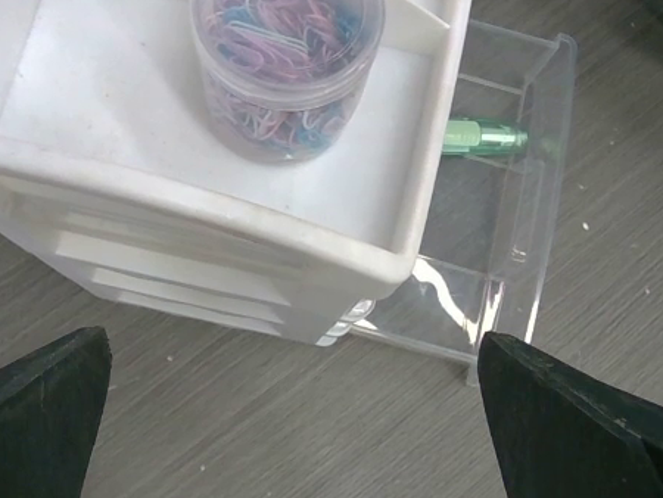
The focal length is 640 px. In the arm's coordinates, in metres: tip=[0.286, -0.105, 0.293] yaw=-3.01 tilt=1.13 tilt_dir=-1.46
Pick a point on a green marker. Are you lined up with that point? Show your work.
Green marker: pixel (473, 136)
Going straight down, the gripper lands at: (277, 399)
Gap right in the image ≈ 0.136 m
Gap up in the image ≈ 0.178 m
Image right, in the arm's axes = (cos(yaw), sin(yaw)) = (cos(-3.01), sin(-3.01)) = (-0.991, -0.131)
Image up, in the arm's axes = (-sin(yaw), cos(yaw)) = (0.131, -0.991)
Move = gap right * image right + gap up * image up = 0.136 * (-0.991, -0.131) + 0.178 * (0.131, -0.991) = (-0.111, -0.194) m
Target = tip + move = (0.286, -0.105) + (-0.111, -0.194) = (0.175, -0.299) m
Distance to move = sqrt((-0.111)^2 + (-0.194)^2) = 0.224 m
Lined up (within 0.02 m)? 0.224 >= 0.02, so no
